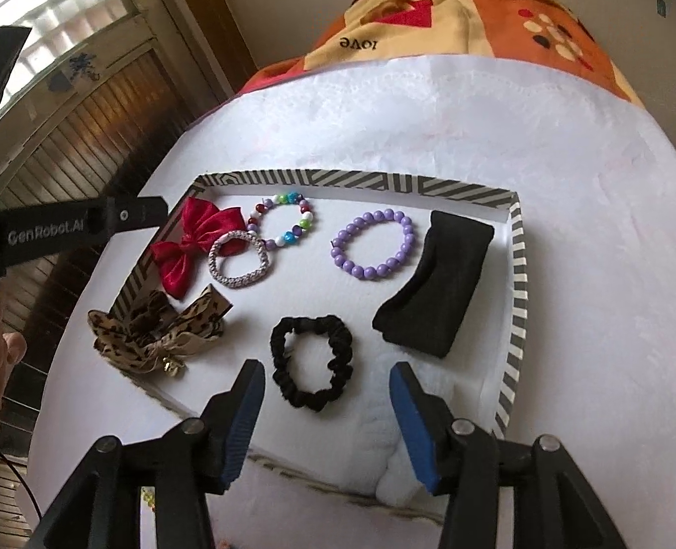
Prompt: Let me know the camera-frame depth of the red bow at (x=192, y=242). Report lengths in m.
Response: About 0.276 metres.

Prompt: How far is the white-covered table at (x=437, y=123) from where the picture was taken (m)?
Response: About 0.281 metres.

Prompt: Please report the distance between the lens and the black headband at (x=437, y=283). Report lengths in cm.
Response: About 18.4 centimetres.

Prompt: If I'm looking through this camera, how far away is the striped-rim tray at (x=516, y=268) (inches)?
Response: About 7.2 inches.

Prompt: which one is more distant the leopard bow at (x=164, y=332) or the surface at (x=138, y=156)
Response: The surface at (x=138, y=156).

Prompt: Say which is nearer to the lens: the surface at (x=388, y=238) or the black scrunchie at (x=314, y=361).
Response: The black scrunchie at (x=314, y=361).

